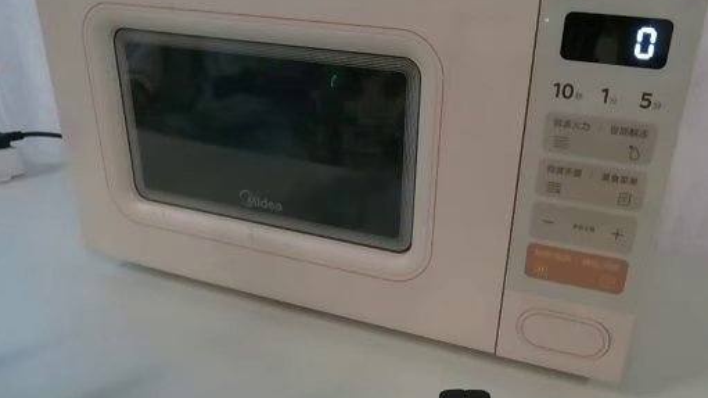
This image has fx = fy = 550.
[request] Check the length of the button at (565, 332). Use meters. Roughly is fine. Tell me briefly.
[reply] The longest visible dimension of the button at (565, 332) is 0.06 meters.
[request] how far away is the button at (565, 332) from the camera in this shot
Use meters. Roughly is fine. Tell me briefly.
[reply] The distance from the camera to the button at (565, 332) is 0.34 meters.
